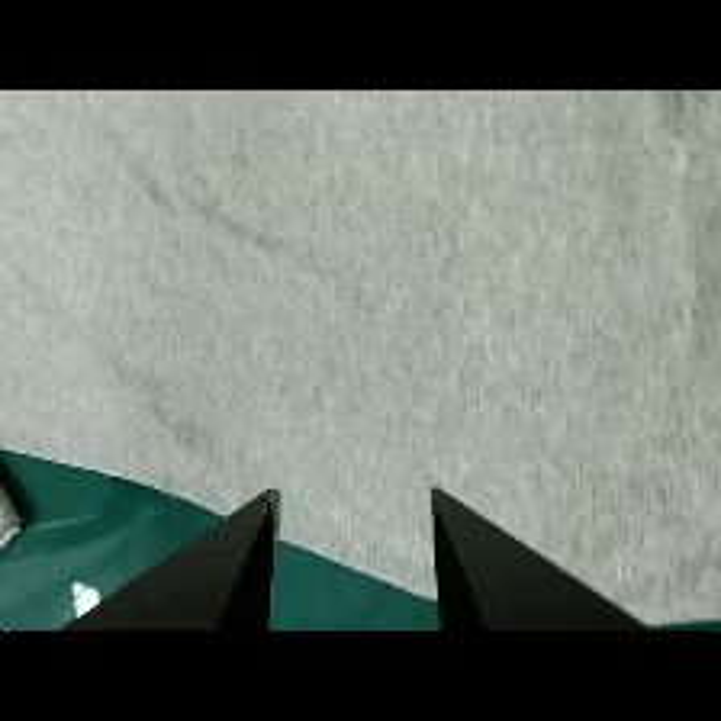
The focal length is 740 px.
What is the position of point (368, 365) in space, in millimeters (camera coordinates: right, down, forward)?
(24, -15, 318)

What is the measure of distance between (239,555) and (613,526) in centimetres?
20.3

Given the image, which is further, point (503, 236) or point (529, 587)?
point (503, 236)

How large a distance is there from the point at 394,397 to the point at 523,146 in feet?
0.365

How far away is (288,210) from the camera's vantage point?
31.6cm

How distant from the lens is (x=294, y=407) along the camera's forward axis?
341mm

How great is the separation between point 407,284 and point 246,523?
0.176 m

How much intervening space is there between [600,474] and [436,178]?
0.131 meters

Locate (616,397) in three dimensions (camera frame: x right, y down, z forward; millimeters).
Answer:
(113, -1, 275)

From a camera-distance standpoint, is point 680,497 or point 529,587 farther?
point 680,497

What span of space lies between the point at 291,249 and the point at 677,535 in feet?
0.629

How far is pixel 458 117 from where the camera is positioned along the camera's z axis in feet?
0.897

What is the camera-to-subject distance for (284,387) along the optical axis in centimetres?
34.0

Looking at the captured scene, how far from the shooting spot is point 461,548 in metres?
0.132

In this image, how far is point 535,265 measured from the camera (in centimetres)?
27.5

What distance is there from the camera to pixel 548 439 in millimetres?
291

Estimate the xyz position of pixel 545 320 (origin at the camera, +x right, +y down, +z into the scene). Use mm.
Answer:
(88, -30, 279)

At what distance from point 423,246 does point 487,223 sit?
27mm

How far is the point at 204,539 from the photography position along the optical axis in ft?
0.456

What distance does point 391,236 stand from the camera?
0.976 ft
